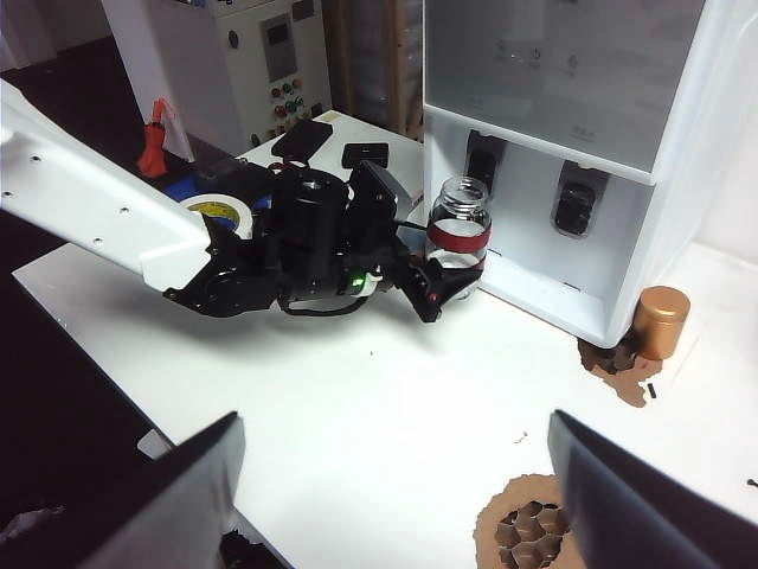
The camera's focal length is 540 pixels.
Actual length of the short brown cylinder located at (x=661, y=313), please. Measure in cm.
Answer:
7.8 cm
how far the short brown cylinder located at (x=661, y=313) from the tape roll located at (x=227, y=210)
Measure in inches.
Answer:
21.3 in
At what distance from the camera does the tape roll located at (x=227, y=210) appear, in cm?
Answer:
73.6 cm
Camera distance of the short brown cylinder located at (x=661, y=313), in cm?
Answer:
53.0 cm
